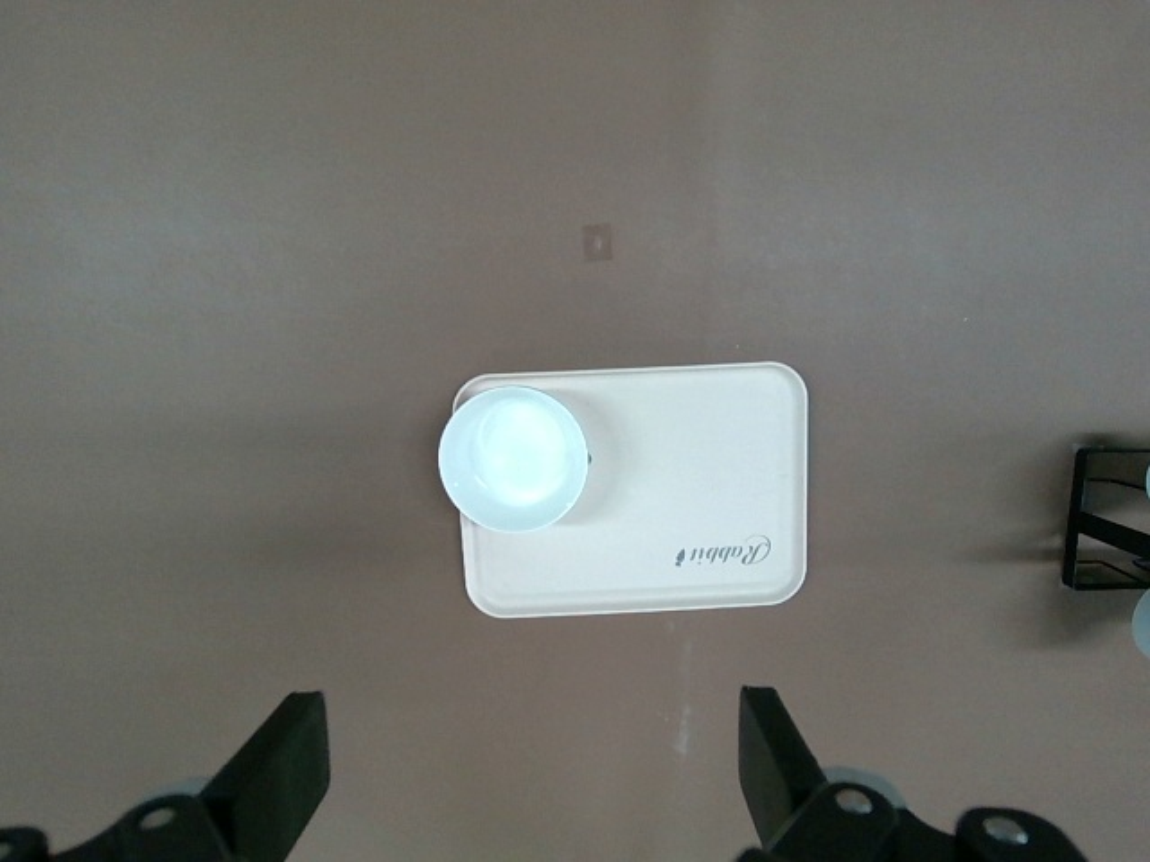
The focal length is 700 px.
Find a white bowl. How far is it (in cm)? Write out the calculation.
Location: (513, 448)
Edges: (439, 458), (588, 458)
Apparent size = 588 − 439 = 149 px
Real size ≈ 12.0 cm
Depth = focal length × real size / apparent size = 700 × 12.0 / 149 = 56.4 cm
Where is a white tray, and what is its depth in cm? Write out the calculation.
Location: (689, 516)
Edges: (629, 370), (640, 611)
Apparent size = √((640 − 629)² + (611 − 370)²) = 241 px
Real size ≈ 21.9 cm
Depth = focal length × real size / apparent size = 700 × 21.9 / 241 = 63.6 cm
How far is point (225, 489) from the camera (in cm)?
61.4
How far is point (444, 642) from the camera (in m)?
0.640
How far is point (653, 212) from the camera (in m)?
0.581
